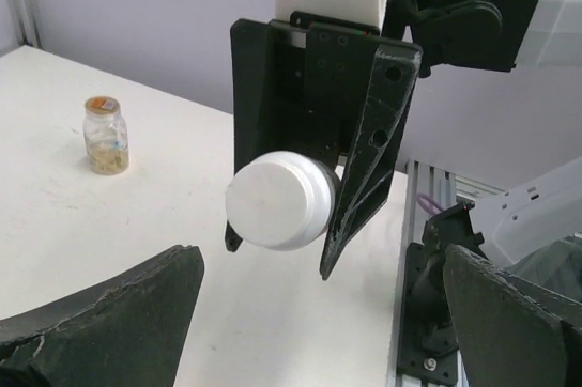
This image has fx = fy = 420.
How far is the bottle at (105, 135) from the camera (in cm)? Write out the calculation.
Actual size ≈ 10.3 cm
Edges: (102, 96), (108, 175)
Size in the image = √((108 − 102)² + (175 − 96)²) = 79 px
Distance from the camera = focal length × actual size / size in the image = 420 × 10.3 / 79 = 54.8 cm
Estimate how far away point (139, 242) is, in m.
0.497
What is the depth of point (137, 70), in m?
0.758
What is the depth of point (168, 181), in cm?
57.6
